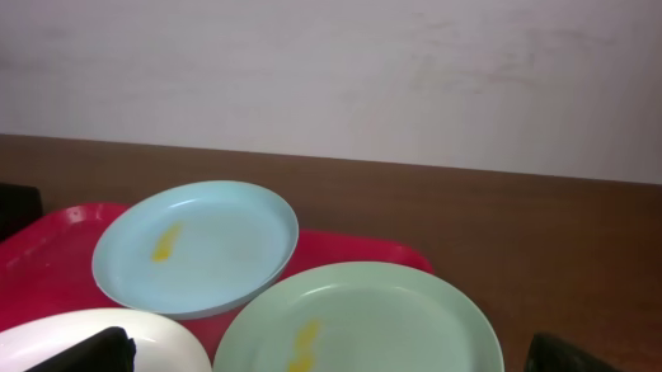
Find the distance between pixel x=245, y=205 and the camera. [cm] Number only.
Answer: 45.0
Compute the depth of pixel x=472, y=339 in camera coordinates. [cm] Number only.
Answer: 28.1
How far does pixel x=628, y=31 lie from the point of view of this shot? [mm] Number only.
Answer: 509
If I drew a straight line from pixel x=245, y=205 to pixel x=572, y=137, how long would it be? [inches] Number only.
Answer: 17.9
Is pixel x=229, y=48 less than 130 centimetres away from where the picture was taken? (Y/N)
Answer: Y
